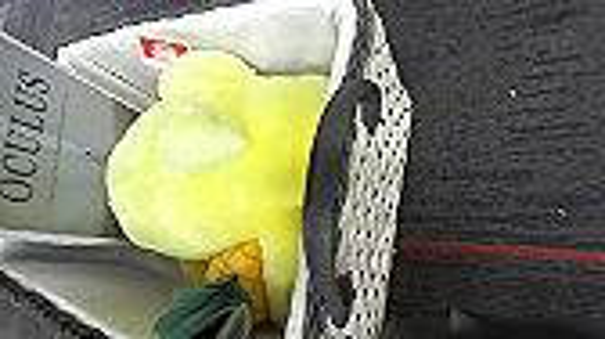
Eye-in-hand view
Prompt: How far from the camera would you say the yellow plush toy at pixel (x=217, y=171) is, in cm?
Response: 23.6 cm.

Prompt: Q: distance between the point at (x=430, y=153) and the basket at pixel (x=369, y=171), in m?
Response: 0.127 m.

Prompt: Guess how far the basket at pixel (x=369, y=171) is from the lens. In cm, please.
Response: 22.8 cm.

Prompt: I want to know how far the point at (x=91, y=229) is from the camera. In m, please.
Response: 0.309 m.

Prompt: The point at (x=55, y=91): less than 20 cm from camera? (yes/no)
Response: No.

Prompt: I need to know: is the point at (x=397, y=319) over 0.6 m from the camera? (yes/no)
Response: No.

